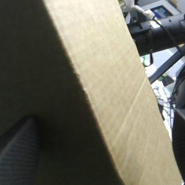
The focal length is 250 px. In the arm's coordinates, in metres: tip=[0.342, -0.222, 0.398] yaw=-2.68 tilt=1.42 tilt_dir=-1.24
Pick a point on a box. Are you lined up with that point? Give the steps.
Box: pixel (43, 57)
Going straight down, the gripper lands at: (105, 131)
Offset right in the picture: about -0.044 m
Offset up in the picture: about 0.008 m
Picture right, in the arm's axes = (cos(yaw), sin(yaw)) = (cos(-2.68), sin(-2.68)) = (-0.895, -0.445)
Picture up, in the arm's axes = (-sin(yaw), cos(yaw)) = (0.445, -0.895)
Move = offset right * picture right + offset up * picture up = -0.044 * (-0.895, -0.445) + 0.008 * (0.445, -0.895) = (0.043, 0.012) m
Goal = tip + move = (0.342, -0.222) + (0.043, 0.012) = (0.385, -0.210) m
Distance to move = sqrt(0.043^2 + 0.012^2) = 0.045 m
Lined up (within 0.02 m)? 0.045 >= 0.02, so no
